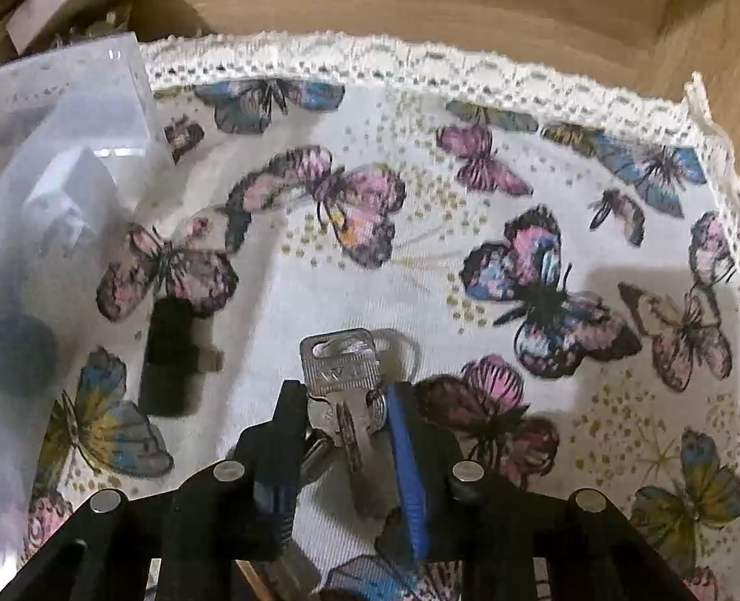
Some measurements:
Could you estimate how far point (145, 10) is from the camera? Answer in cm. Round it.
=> Depth: 23 centimeters.
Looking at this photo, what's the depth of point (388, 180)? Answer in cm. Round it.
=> 18 centimeters from the camera.
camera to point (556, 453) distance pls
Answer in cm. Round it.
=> About 12 centimeters.
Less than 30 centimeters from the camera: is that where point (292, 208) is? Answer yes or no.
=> Yes.
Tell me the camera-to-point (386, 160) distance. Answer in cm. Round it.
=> 19 centimeters.
